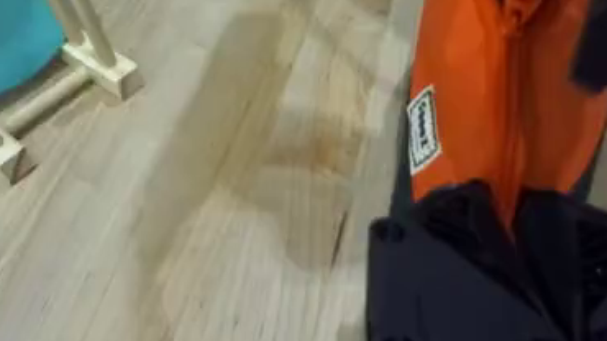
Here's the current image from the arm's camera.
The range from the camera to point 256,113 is 12.4 inches.
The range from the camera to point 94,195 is 11.4 inches.
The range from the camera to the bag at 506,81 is 8.3 inches.
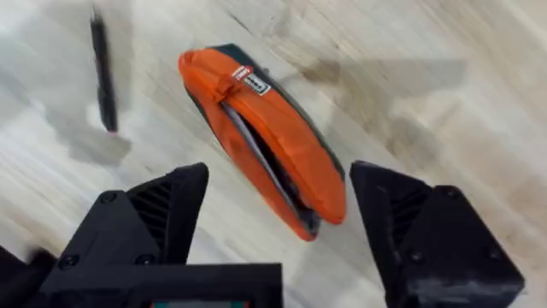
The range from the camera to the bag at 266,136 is 10.7 inches.
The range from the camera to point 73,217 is 16.5 inches.
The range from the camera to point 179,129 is 14.9 inches.
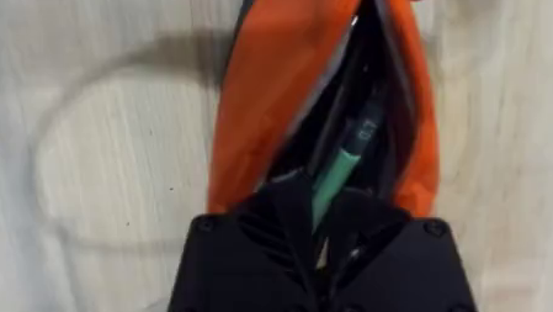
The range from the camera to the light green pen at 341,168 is 7.6 inches.
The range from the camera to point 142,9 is 9.7 inches.
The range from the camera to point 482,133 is 10.9 inches.
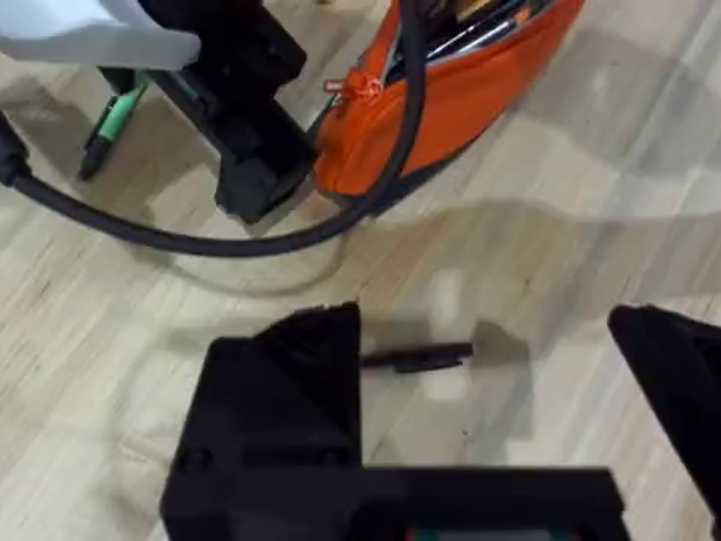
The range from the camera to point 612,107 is 17.0 inches.
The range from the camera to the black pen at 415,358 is 14.4 inches.
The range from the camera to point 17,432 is 13.1 inches.
